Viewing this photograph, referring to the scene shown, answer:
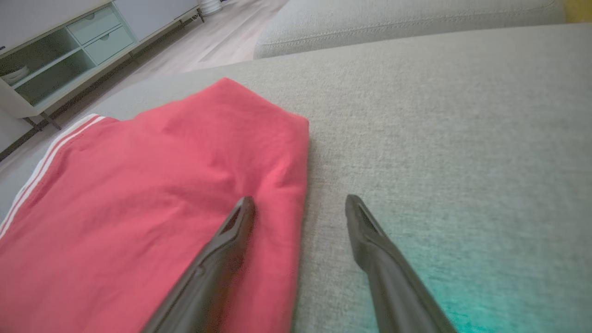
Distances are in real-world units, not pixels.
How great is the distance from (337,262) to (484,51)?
0.664 ft

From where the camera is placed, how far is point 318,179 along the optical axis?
127 millimetres

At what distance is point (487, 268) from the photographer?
8.1 centimetres

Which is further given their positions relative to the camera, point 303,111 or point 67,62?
point 67,62

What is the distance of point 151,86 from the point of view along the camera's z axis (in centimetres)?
35.6

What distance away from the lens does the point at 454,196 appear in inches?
3.93

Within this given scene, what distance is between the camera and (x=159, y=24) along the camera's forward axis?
2098 mm

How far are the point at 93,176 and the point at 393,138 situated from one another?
173 millimetres

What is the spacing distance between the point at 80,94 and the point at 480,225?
260.0 cm

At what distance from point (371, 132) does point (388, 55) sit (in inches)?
4.59

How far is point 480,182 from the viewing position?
10.1 cm

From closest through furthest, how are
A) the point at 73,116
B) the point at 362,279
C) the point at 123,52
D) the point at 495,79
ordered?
the point at 362,279, the point at 495,79, the point at 73,116, the point at 123,52

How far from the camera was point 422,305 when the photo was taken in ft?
0.197

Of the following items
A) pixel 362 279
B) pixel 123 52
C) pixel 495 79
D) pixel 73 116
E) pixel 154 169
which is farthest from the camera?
pixel 123 52

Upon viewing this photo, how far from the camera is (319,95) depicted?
182mm

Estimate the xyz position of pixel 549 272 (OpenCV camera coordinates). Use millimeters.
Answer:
(88, 30, 75)

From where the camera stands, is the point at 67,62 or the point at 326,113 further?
the point at 67,62

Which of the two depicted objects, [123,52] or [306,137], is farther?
[123,52]

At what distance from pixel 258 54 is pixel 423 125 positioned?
45.9 cm

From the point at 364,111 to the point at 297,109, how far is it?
5.1 cm

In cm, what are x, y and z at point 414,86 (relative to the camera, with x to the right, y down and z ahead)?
(8.3, -6.9, 15.8)

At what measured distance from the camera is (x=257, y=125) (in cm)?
11.4

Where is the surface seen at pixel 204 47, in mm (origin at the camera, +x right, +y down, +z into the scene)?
(-766, -1144, 1871)
